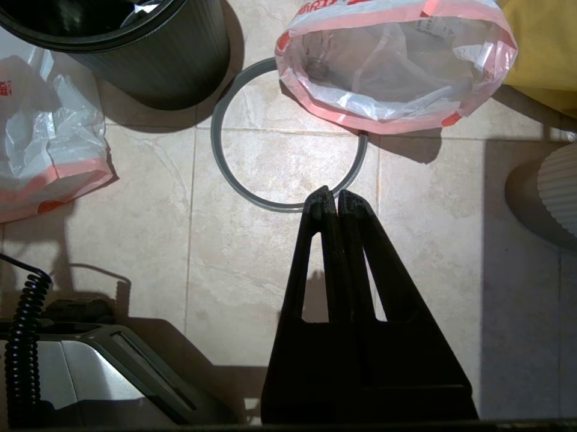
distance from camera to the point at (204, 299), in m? Around 0.631 meters.
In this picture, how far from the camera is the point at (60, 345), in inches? 15.0 inches from the camera.
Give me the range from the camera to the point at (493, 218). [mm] The camera is 618 millimeters from the point at (493, 218).
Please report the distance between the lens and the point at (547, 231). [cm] It's about 58.0 centimeters away.
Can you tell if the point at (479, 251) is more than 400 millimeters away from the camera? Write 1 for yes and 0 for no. 1
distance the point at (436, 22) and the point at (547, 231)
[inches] About 15.4 inches, straight-line.
